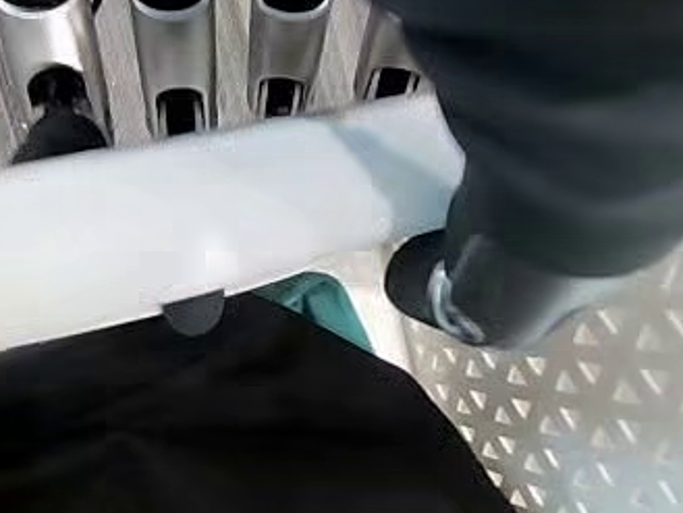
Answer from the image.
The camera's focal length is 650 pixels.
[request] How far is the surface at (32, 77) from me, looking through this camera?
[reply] 4.9 in
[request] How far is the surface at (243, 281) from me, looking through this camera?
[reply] 4.3 in
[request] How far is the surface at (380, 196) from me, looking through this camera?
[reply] 4.6 in
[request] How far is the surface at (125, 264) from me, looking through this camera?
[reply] 3.8 in
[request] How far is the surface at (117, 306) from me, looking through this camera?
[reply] 3.9 in
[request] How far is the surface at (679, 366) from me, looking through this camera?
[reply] 7.8 in
